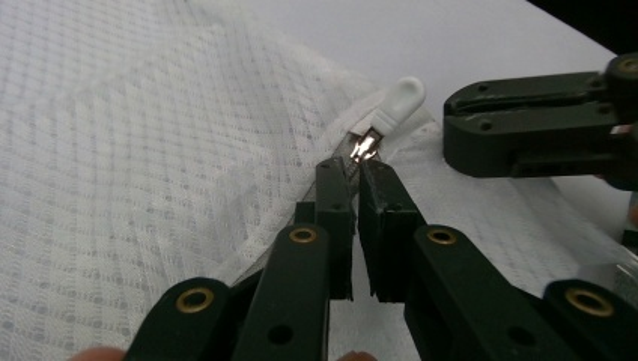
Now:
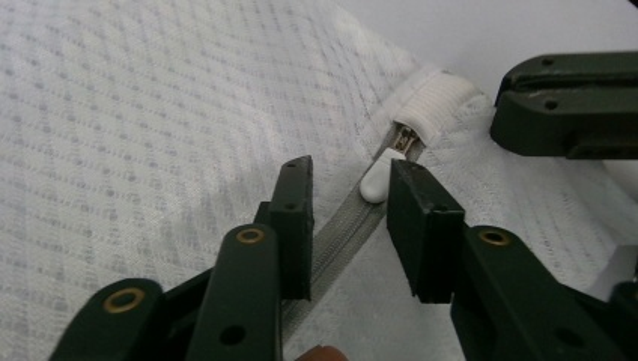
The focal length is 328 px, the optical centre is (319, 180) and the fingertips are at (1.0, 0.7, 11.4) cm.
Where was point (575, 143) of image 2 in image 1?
[515, 161]
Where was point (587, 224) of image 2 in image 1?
[548, 245]
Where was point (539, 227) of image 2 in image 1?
[502, 249]
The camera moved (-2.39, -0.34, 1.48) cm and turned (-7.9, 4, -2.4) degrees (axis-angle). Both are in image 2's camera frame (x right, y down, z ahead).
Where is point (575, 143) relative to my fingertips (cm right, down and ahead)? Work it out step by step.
Match in image 1: (515, 161)
Lens distortion: small
With the camera's turn undone = (515, 161) rotated by (7.9, -4, 2.4) degrees = (489, 124)
Shift in x = 489 − 575 = -86 px
Pixels from centre = 489 − 319 = 170 px
Depth = (focal length × move right − pixels from centre × move ahead) / shift = (328 × (-2.39) − 170 × 1.48) / (-86) = (-783.92 − 251.6) / (-86) = -1035.52 / (-86) = 12.0 cm
Right of the camera ≈ 9.5 cm
Down from the camera ≈ -1.4 cm
From the fingertips = (right, down, depth) − fingertips = (9.5, -1.4, 12.0) − (1.0, 0.7, 11.4) = (8.5, -2.1, 0.6) cm
Between the fingers? no
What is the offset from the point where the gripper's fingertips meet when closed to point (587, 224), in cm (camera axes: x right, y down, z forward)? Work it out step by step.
Match in image 1: (548, 245)
Lens distortion: small
With the camera's turn undone = (548, 245) rotated by (7.9, -4, 2.4) degrees = (510, 206)
Shift in x = 510 − 587 = -77 px
Pixels from centre = 510 − 319 = 191 px
Depth = (focal length × move right − pixels from centre × move ahead) / shift = (328 × (-2.39) − 191 × 1.48) / (-77) = (-783.92 − 282.68) / (-77) = -1066.6 / (-77) = 13.9 cm
Right of the camera = (x − centre x) × depth / focal length = (587 − 319) × 13.9 / 328 = 11.4 cm
Down from the camera = (y − centre y) × depth / focal length = (224 − 180) × 13.9 / 328 = 1.9 cm
From the fingertips = (right, down, depth) − fingertips = (11.4, 1.9, 13.9) − (1.0, 0.7, 11.4) = (10.4, 1.2, 2.5) cm
Between the fingers? no
